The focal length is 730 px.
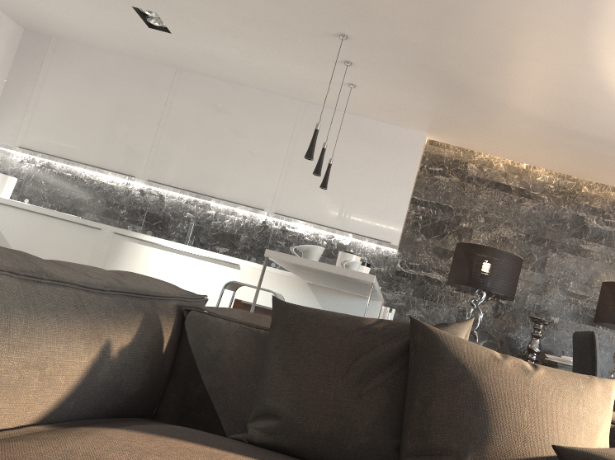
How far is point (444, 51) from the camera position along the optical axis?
14.7 feet

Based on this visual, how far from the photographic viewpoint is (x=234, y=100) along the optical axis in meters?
6.56

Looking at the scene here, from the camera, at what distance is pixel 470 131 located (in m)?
5.89

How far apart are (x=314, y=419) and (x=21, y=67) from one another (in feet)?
20.2

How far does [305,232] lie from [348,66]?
1894 millimetres

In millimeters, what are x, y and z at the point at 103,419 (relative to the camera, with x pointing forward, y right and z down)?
(1520, -401, 378)

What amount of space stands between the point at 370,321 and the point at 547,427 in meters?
0.47

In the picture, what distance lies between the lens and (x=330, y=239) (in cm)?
661

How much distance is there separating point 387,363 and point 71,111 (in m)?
5.78

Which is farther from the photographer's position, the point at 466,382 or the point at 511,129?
the point at 511,129

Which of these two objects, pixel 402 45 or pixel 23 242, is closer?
pixel 402 45

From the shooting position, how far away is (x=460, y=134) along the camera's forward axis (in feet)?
19.9

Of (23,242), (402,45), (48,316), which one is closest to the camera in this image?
(48,316)

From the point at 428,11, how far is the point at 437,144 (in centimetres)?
272

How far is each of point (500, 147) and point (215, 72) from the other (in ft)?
8.27

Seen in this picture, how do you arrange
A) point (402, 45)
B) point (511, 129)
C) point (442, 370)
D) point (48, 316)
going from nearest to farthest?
point (48, 316) < point (442, 370) < point (402, 45) < point (511, 129)

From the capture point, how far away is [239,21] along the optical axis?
5.07 m

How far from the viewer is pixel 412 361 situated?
4.97 ft

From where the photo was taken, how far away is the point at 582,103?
4.59 metres

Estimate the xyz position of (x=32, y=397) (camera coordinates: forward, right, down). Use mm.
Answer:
(1302, -456, 283)

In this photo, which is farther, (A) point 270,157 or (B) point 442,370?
(A) point 270,157

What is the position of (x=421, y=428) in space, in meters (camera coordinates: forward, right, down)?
(1.37, 0.22, 0.38)

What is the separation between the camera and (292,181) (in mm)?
6387
